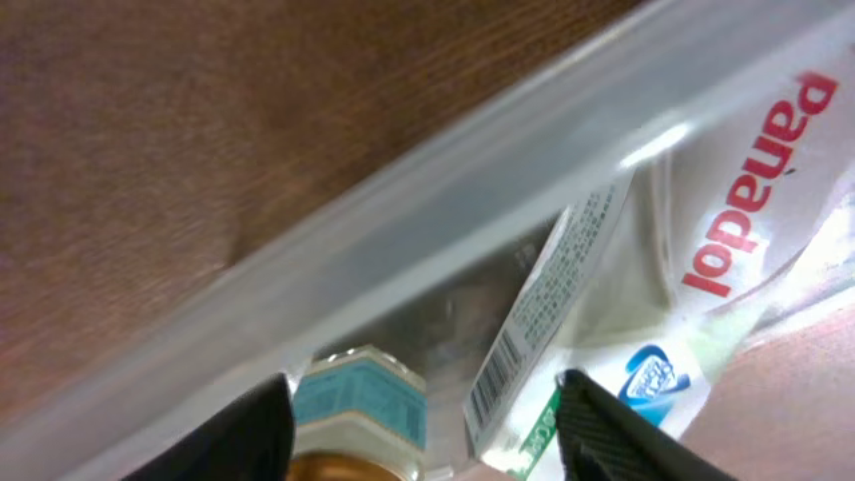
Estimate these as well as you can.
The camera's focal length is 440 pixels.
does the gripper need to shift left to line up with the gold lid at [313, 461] Yes
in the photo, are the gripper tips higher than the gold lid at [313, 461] Yes
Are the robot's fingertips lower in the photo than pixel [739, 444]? No
